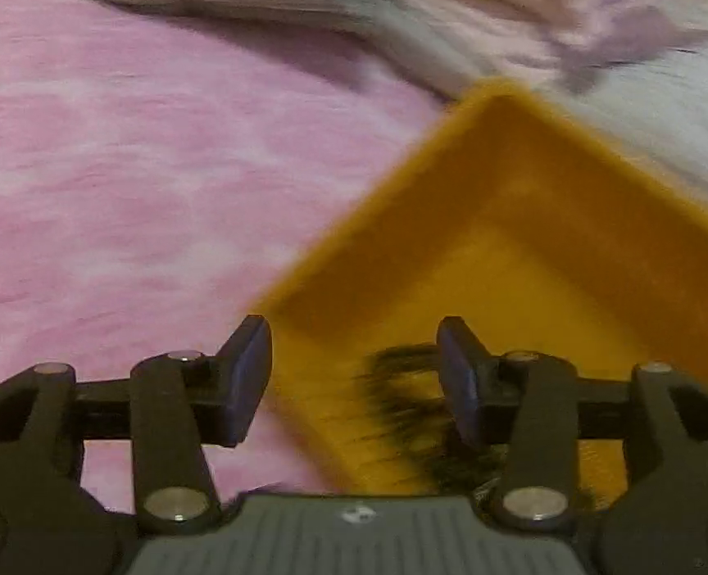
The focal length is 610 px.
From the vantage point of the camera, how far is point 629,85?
534mm

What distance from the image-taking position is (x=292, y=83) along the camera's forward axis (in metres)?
0.62

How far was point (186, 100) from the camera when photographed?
1.800 feet

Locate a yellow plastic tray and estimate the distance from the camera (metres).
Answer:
(537,252), 0.358 metres

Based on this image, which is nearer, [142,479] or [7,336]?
[142,479]

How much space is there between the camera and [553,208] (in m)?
0.35

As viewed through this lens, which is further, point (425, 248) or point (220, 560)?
point (425, 248)

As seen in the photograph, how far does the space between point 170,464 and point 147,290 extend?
32.5 cm

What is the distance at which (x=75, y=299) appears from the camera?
35.7 centimetres

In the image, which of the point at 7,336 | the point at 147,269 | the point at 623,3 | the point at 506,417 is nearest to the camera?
the point at 506,417

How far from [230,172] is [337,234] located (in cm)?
19.0

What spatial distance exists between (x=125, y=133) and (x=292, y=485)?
0.34 metres

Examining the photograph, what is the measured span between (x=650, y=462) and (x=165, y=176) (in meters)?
0.45

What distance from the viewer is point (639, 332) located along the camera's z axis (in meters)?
0.32

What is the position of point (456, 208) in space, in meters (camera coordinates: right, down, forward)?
(0.062, -0.047, 0.361)

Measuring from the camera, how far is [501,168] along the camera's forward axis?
36.0 cm

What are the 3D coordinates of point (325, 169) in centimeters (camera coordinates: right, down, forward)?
(-2.5, -10.1, 51.8)

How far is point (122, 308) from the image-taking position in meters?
0.36

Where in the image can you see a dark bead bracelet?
(415, 383)
